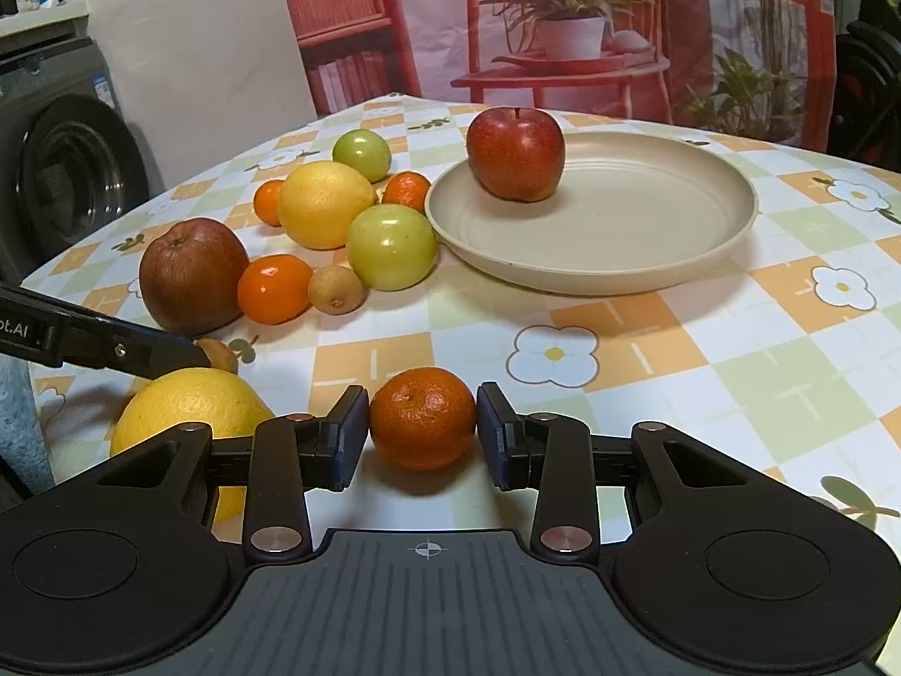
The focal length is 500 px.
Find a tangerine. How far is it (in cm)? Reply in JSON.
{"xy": [420, 418], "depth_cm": 13.6}
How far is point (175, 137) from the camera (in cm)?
124.9
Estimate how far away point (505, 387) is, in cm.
19.1
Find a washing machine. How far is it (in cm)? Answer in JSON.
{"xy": [43, 150], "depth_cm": 87.1}
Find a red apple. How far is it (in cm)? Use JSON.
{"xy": [516, 146], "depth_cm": 28.3}
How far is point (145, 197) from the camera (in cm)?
120.1
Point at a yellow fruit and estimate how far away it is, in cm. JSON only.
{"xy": [321, 197], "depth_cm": 29.0}
